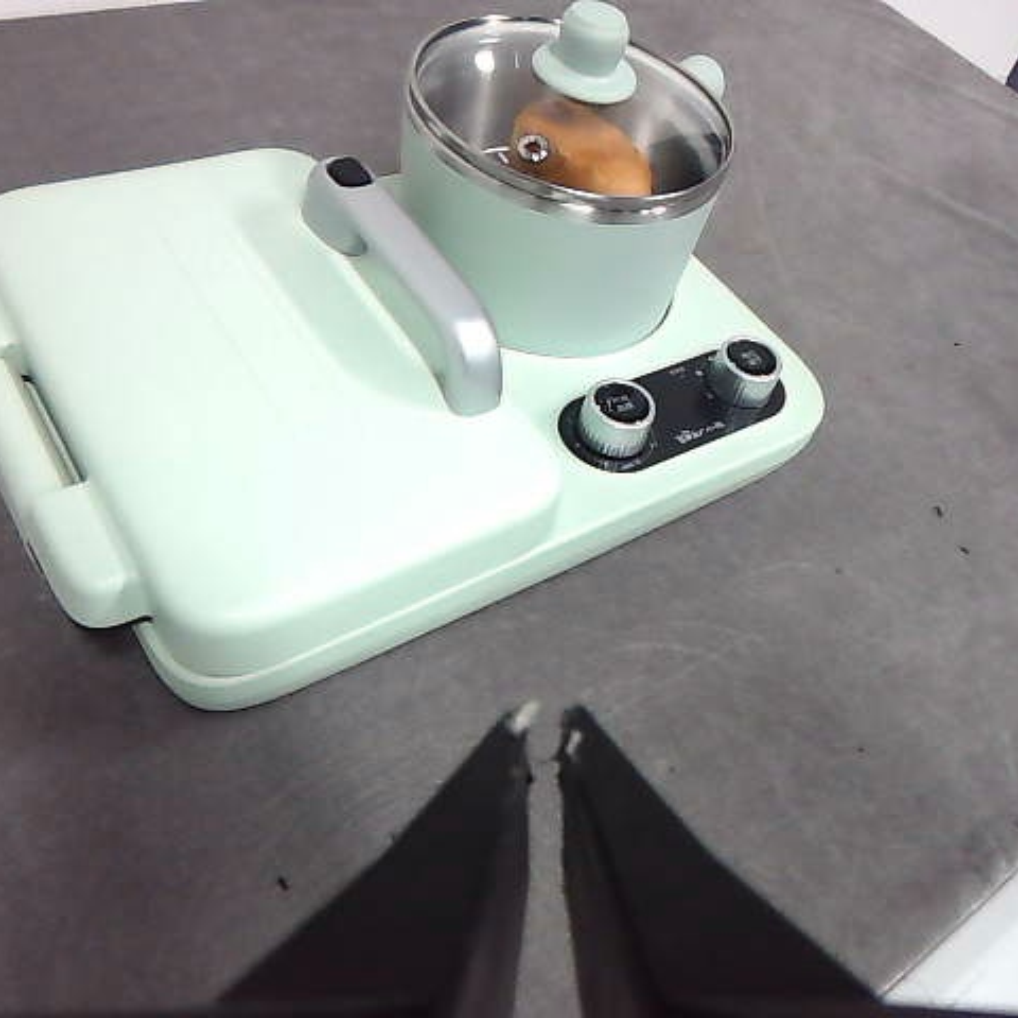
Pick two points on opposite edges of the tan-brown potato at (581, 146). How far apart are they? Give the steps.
True span ≈ 6.8 cm
Opposite edges: (514, 130), (650, 164)
Span in pixels = sqrt((650 - 514)^2 + (164 - 130)^2) = 140 px
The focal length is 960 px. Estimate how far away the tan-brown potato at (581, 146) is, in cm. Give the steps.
Distance = focal length * true span / span in pixels = 960 * 6.8 / 140 = 46.6 cm
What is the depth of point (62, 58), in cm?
64.7
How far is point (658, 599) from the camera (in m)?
0.469
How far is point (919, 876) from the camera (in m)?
0.406
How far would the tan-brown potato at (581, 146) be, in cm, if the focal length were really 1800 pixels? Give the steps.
Distance = focal length * true span / span in pixels = 1800 * 6.8 / 140 = 87.4 cm
